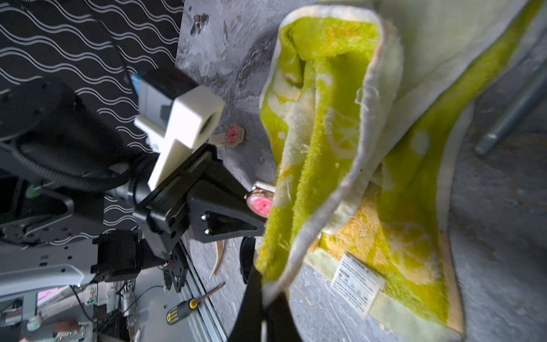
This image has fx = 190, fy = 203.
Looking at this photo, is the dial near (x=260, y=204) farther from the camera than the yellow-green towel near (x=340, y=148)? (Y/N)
Y

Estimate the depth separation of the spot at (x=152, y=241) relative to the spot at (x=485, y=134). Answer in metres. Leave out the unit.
0.055

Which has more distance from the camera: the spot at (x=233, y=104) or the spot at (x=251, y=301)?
spot at (x=233, y=104)

